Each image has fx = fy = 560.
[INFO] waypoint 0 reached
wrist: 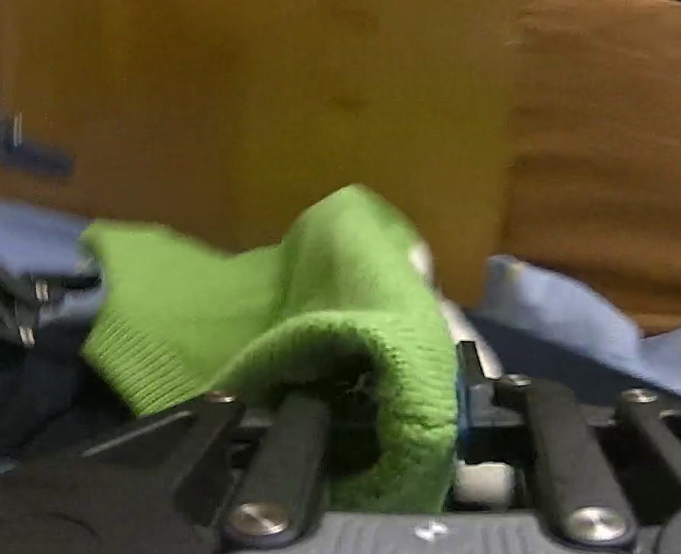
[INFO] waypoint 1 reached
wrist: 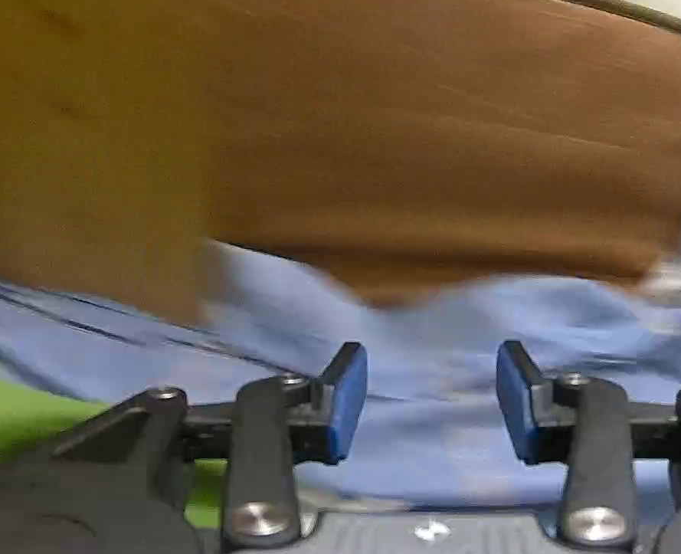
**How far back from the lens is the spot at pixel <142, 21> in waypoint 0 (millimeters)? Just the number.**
447

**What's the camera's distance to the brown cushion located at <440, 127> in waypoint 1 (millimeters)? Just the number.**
319

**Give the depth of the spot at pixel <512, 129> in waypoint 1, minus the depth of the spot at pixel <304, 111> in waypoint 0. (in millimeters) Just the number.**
-134

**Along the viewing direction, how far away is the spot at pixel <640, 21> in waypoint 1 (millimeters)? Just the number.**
287

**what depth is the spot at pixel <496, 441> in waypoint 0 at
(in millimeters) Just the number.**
91

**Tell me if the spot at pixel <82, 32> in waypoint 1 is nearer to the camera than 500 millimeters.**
yes

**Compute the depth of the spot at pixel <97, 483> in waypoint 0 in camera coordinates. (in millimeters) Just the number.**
65

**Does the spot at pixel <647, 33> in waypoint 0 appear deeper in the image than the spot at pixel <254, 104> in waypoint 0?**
no

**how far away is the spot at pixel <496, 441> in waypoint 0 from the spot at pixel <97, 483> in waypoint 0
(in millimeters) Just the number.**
63

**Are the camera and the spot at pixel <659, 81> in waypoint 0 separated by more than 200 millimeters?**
yes

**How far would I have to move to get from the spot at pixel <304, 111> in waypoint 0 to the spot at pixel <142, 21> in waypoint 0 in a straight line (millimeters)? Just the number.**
171

